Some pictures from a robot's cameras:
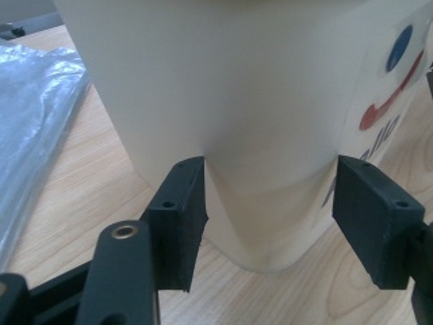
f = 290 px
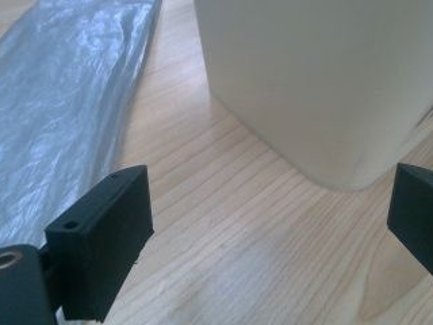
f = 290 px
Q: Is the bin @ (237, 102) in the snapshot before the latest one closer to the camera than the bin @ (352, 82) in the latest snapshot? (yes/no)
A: Yes.
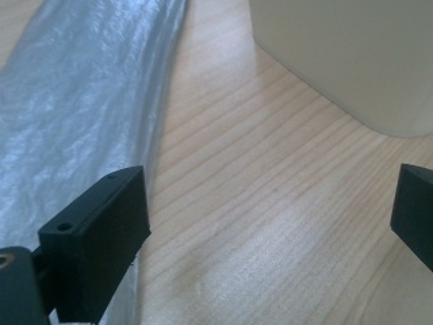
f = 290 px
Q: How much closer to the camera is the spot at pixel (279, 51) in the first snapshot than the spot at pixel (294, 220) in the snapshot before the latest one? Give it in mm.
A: 90 millimetres.
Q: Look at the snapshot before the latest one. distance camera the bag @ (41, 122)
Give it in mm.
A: 182 millimetres.
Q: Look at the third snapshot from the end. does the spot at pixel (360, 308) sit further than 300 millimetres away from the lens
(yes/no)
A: No.
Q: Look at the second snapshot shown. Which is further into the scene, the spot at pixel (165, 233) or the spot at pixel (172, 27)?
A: The spot at pixel (172, 27).
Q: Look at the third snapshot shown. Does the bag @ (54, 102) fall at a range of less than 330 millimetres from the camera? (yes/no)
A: Yes.
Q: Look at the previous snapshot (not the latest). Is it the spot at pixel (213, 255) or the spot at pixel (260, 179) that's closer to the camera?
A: The spot at pixel (213, 255).
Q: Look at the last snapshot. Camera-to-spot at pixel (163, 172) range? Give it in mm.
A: 153 millimetres.
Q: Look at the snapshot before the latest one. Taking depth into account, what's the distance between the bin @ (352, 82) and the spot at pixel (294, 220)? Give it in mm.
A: 76 millimetres.
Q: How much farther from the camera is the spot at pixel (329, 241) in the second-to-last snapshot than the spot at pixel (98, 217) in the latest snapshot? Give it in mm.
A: 73 millimetres.
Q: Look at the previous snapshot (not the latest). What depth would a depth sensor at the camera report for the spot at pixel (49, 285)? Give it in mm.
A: 63 millimetres.
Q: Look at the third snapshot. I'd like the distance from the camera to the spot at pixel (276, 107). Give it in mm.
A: 165 millimetres.
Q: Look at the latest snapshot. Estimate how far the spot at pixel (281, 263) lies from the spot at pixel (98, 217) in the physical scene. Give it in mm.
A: 77 millimetres.
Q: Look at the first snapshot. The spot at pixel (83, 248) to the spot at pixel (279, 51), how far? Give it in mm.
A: 159 millimetres.
